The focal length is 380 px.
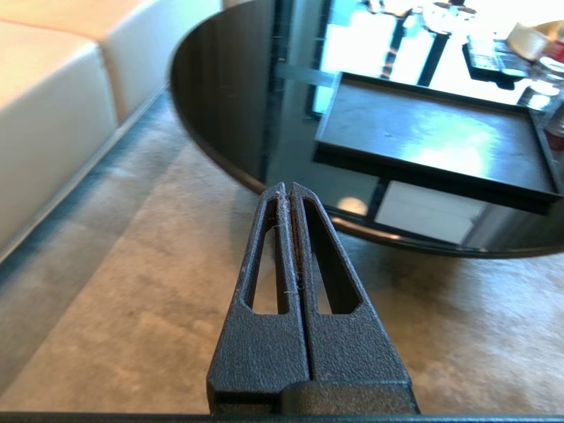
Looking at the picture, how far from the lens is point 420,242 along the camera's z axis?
1.598 feet

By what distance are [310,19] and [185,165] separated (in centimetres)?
55.1

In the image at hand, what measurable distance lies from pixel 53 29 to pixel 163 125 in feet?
1.561

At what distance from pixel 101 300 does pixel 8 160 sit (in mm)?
358

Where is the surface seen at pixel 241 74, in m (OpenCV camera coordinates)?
(-0.080, -0.261, 0.734)

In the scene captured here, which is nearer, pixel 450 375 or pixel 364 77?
pixel 364 77

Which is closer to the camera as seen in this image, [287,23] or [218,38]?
[218,38]

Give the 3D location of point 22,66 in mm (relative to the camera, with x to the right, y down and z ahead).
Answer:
(-527, -296, 742)

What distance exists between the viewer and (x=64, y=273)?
2.931 ft

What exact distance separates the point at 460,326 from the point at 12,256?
1.101 meters

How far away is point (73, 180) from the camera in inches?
36.58

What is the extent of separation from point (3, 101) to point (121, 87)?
39.6 cm

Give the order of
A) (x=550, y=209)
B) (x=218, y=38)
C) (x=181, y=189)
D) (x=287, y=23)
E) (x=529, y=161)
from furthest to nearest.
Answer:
(x=181, y=189) > (x=287, y=23) > (x=218, y=38) > (x=529, y=161) > (x=550, y=209)

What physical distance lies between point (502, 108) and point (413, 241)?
40.2 centimetres

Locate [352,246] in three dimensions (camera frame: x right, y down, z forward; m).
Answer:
(0.183, 0.094, 1.033)

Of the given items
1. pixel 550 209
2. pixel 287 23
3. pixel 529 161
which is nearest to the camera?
pixel 550 209

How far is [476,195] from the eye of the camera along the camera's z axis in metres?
0.561

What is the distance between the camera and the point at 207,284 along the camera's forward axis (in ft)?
2.994

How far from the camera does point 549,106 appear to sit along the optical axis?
770 millimetres

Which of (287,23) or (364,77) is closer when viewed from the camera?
(364,77)

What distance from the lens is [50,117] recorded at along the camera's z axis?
78.2 cm

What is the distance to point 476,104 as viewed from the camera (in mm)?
725

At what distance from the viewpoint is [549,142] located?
0.681 metres
